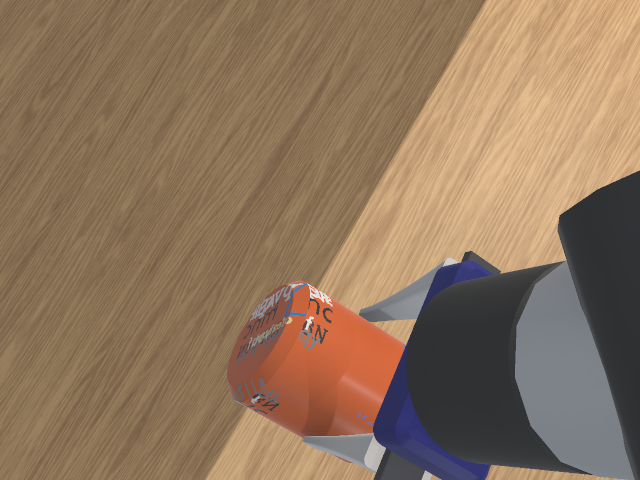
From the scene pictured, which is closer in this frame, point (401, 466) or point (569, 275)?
point (569, 275)

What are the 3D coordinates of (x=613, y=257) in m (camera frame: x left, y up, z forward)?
(-0.077, -0.005, 0.230)

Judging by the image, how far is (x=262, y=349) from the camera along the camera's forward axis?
0.44 m

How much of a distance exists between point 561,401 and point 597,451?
19 millimetres

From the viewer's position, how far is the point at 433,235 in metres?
0.84

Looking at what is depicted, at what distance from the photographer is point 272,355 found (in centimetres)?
43.0

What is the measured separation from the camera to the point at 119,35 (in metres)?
1.86

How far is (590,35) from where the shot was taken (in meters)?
0.89

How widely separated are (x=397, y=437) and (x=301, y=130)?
148.6 cm

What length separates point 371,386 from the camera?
1.457ft

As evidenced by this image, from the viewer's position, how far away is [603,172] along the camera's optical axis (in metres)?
0.85

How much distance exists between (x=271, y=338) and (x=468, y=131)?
1.581 feet

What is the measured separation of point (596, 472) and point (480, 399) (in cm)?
4.4

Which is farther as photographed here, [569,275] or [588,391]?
[569,275]

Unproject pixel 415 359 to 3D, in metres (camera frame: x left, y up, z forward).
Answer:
(-0.037, -0.046, 0.339)

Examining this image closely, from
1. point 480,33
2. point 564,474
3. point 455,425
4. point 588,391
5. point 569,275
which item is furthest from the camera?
point 480,33

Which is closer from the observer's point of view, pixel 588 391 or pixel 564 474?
pixel 588 391

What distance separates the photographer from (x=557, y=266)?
1.000 ft

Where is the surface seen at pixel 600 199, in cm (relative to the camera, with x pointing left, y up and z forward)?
(-7.4, 1.1, 23.2)

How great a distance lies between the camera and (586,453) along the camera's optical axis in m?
0.27

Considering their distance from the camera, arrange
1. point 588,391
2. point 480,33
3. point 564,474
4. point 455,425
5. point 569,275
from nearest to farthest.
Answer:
point 588,391
point 569,275
point 455,425
point 564,474
point 480,33

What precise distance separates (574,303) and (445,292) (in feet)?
0.28

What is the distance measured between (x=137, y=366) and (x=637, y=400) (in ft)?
5.04
